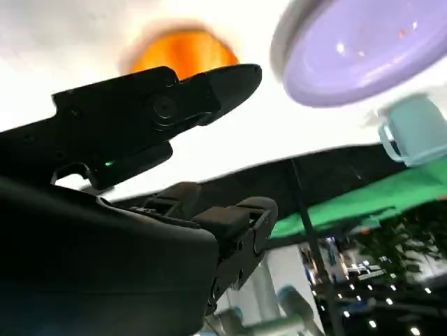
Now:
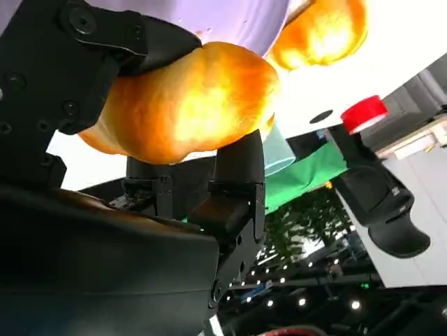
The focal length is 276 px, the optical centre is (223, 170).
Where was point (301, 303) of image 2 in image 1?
[414, 332]
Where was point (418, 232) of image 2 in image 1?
out of view
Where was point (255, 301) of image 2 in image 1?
[354, 318]
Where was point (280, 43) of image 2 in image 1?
out of view
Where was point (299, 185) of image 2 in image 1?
[438, 186]
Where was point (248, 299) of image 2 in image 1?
[346, 314]
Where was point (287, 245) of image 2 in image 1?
[401, 260]
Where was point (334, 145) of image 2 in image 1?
out of view
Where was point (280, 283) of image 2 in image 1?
[387, 304]
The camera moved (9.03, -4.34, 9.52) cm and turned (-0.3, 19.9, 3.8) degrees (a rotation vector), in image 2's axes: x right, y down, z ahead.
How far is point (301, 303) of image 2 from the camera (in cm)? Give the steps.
In image 1: (414, 332)
Lens distortion: small
Without the rotation = (414, 332) rotated by (0.3, -19.9, -3.8) degrees = (304, 297)
Parallax in y = 297 − 303 = -6 px, too small to triangulate
Depth ≈ 459.5 cm
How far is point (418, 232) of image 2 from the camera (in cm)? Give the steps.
In image 1: out of view, so can't triangulate
Depth ≈ 122.2 cm
